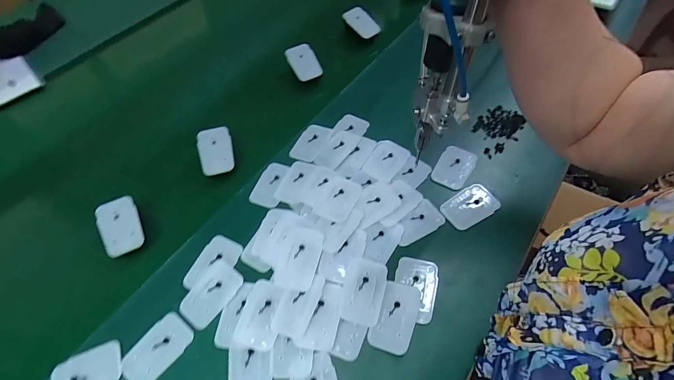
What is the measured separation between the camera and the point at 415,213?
43.0 cm

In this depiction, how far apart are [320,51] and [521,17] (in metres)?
0.63

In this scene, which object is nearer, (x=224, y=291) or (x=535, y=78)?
(x=535, y=78)

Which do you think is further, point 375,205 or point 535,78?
point 375,205

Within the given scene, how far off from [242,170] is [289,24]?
416 millimetres

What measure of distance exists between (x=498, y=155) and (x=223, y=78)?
63.1 cm

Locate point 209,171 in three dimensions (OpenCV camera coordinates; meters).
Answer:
(-0.180, -0.026, 0.479)

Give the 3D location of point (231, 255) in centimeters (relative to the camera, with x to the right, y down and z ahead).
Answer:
(-13.0, 8.0, 41.6)

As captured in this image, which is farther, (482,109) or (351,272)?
(482,109)

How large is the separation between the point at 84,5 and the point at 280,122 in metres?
0.51

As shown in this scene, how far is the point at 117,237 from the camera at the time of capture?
1.374 ft

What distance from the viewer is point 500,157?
1.560 feet

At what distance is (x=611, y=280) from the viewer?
22.0 cm

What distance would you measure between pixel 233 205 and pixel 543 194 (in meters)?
0.41

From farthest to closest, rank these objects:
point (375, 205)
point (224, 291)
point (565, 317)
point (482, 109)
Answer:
point (482, 109) → point (375, 205) → point (224, 291) → point (565, 317)

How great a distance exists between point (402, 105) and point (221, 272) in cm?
43.6

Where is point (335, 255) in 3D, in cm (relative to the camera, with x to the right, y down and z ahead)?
(-0.2, 7.5, 38.8)

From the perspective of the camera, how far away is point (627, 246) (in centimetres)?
22.4

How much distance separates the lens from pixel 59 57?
797 mm

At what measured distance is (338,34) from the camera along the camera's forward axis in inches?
28.40

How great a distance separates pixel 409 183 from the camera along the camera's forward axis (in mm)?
459

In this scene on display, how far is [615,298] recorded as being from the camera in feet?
0.68

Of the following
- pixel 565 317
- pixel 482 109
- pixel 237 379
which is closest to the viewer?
pixel 565 317
